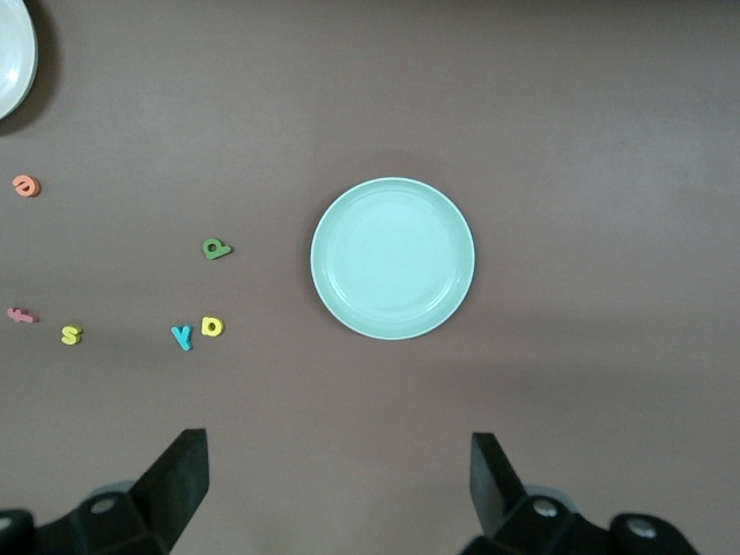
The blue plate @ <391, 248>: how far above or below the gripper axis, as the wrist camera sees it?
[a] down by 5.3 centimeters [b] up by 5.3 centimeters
[b] up by 5.3 centimeters

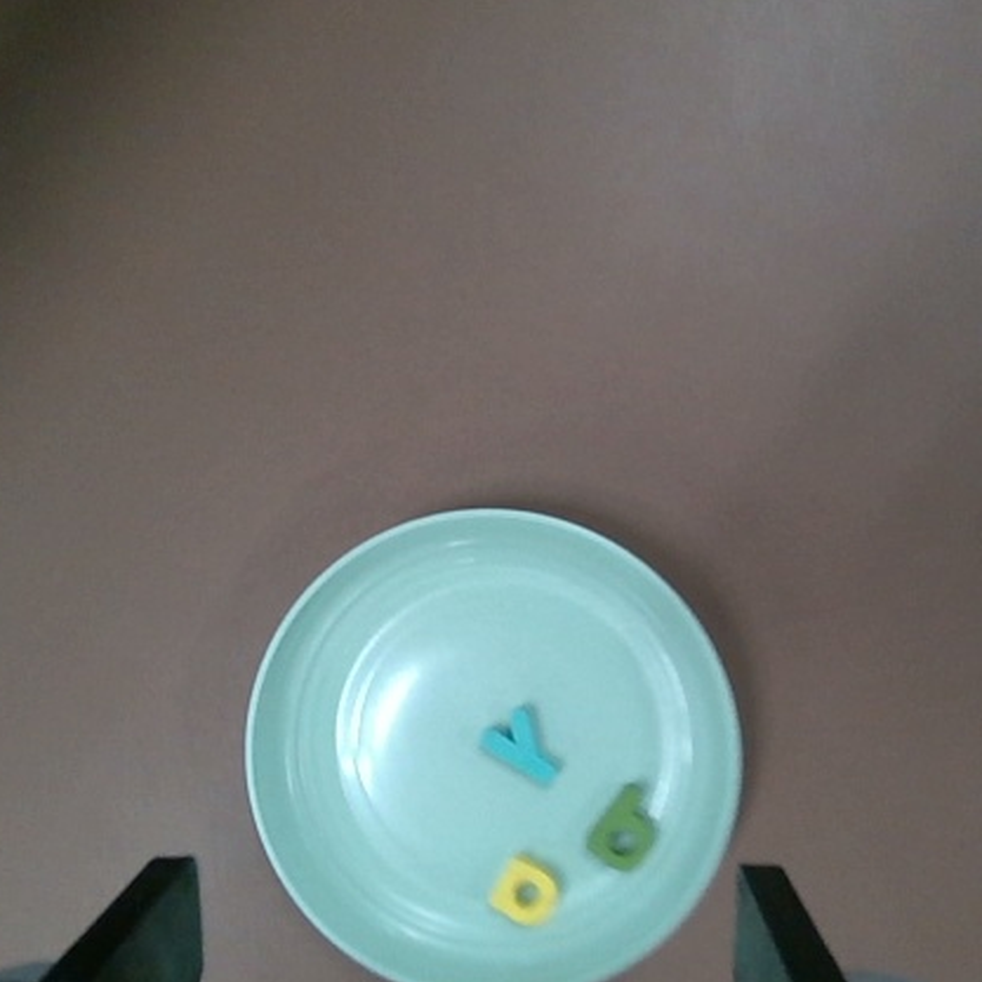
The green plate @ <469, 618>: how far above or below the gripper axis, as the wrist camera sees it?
Up by 0.8 centimeters

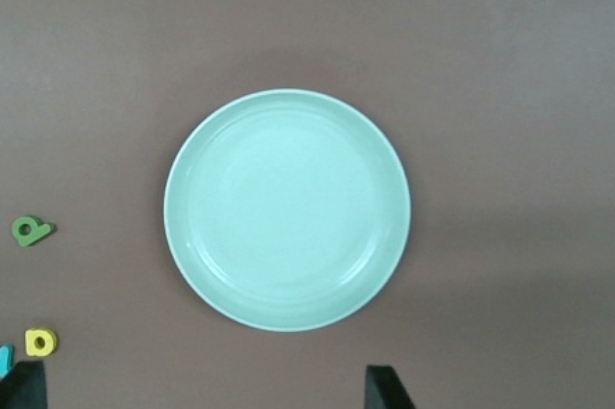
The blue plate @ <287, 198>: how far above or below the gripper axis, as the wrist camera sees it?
Up by 1.1 centimeters

